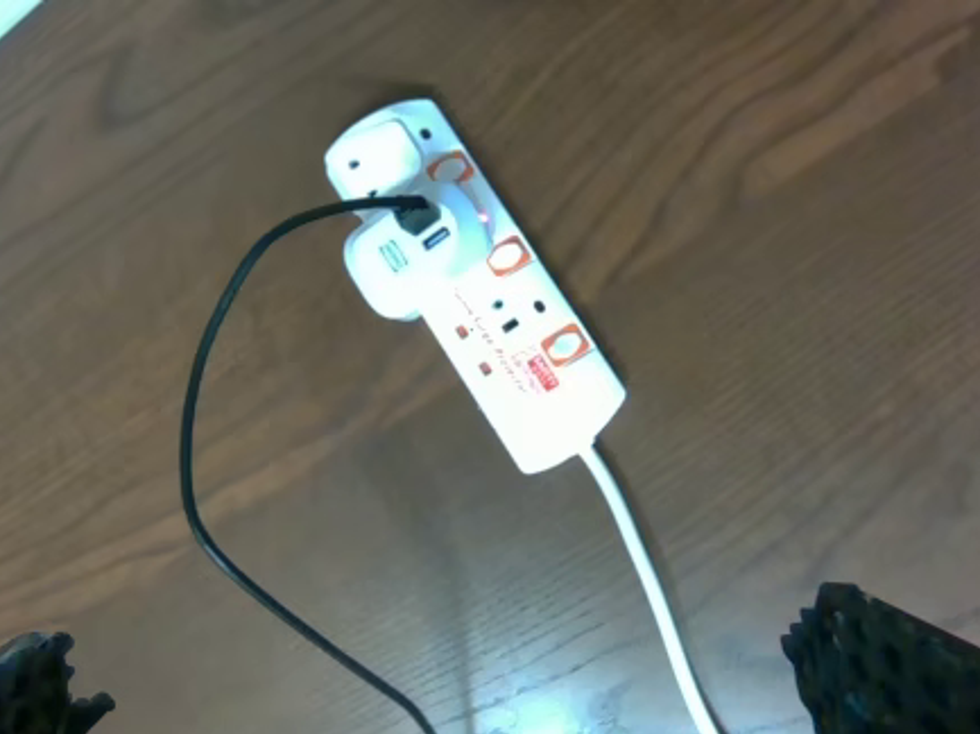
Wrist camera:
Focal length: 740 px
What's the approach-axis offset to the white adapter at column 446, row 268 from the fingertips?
27.6 centimeters
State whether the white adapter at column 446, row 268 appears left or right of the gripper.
right
